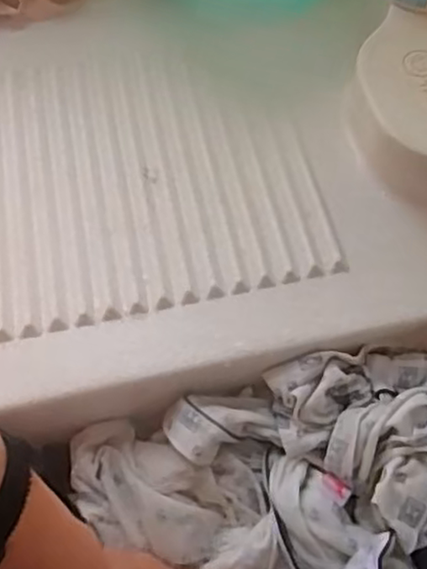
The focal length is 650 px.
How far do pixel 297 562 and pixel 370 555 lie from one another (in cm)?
4.8

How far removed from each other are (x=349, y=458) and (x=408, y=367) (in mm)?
87

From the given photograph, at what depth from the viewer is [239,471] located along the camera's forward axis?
482mm

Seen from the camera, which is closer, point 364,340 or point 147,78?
point 364,340

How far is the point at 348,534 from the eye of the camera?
1.526ft

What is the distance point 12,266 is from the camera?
493mm

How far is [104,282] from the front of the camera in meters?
0.48

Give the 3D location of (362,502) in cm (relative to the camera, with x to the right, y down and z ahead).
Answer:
(10.3, 14.8, 47.4)

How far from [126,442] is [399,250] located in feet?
0.82

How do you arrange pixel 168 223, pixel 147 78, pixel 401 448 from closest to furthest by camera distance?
1. pixel 401 448
2. pixel 168 223
3. pixel 147 78

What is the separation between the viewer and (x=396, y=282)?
19.14 inches

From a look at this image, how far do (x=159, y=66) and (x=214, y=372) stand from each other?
0.28 m

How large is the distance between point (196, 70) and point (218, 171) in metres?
0.11

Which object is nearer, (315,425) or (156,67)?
(315,425)

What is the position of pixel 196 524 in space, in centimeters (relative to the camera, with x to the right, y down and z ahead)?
(-1.2, 16.5, 48.1)

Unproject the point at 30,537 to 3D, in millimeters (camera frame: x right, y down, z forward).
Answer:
(-92, 126, 351)

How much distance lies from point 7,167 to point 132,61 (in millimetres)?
150

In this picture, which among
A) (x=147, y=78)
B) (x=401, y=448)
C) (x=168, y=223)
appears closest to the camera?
(x=401, y=448)

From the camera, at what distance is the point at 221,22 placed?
0.58 meters

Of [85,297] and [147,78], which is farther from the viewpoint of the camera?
[147,78]

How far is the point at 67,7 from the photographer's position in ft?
1.98

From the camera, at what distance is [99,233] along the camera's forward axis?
50.6 centimetres

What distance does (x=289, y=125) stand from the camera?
53.5 cm
